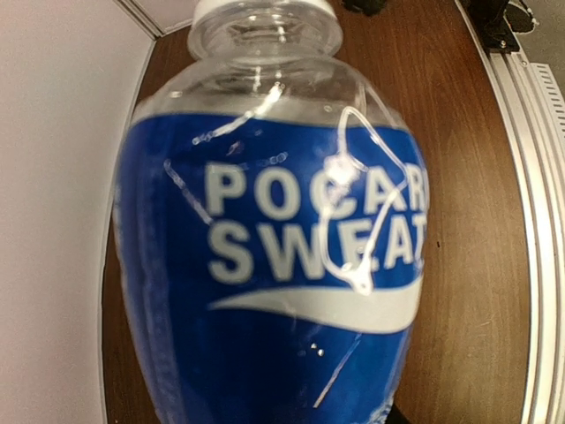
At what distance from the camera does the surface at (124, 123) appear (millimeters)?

Somewhere near 588 millimeters.

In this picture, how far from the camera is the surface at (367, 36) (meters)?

Depth: 0.437 meters.

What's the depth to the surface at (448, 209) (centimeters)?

33.9 centimeters.

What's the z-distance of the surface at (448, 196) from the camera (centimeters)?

Looks like 34.3 centimeters.

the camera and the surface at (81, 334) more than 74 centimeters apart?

Nope

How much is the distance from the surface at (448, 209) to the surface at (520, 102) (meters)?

They're about 0.220 meters apart.

